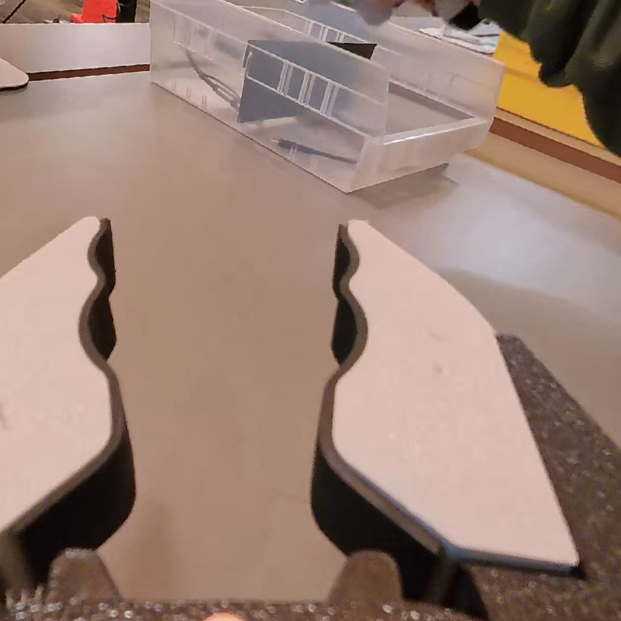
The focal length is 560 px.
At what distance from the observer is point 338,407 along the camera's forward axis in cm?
8.1

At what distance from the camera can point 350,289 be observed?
0.338 ft

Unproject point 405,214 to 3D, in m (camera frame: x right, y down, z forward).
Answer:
(0.069, -0.079, 0.452)

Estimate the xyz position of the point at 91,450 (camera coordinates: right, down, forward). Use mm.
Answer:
(-28, 18, 69)

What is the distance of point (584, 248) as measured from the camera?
499 mm

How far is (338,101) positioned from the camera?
41.8cm

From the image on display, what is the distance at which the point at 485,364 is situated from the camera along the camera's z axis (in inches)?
3.57

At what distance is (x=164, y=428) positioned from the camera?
0.218 metres

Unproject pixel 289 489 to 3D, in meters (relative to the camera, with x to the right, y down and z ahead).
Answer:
(-0.010, 0.066, 0.216)

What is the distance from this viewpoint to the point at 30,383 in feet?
0.251

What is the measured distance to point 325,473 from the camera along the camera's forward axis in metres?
0.075

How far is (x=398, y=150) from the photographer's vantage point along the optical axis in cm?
44.2
